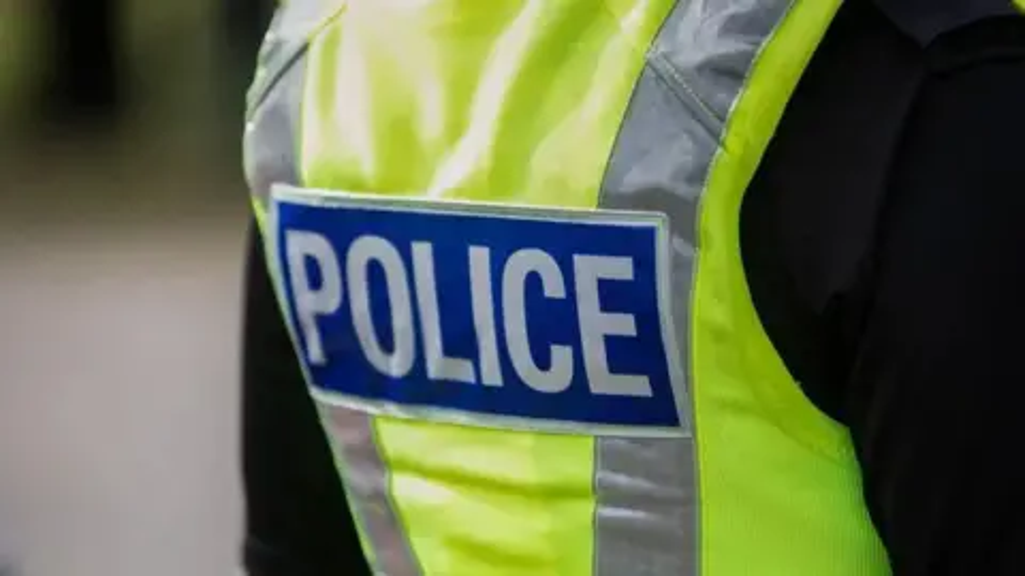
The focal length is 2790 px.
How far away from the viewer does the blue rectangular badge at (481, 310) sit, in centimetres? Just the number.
147

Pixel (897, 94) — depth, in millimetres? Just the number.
1318

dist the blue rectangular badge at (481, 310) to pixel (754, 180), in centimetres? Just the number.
18

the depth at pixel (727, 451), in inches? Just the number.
56

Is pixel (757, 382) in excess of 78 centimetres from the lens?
Yep

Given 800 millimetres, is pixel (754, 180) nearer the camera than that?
Nope

